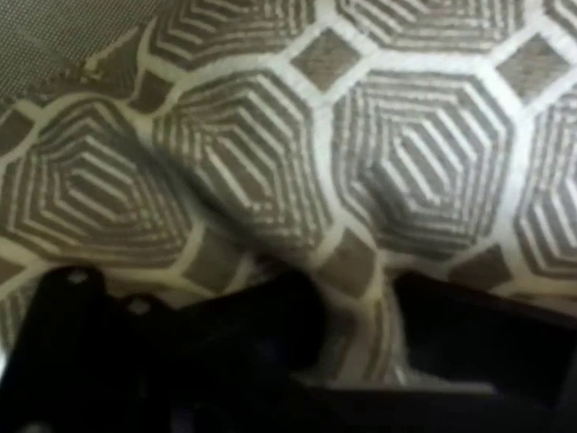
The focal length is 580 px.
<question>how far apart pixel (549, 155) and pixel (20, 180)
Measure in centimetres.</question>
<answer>12.3</answer>
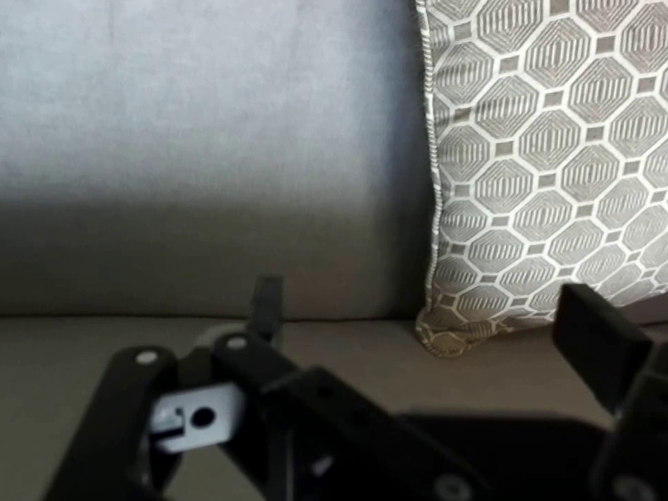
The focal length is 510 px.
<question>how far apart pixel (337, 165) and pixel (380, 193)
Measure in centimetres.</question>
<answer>5.4</answer>
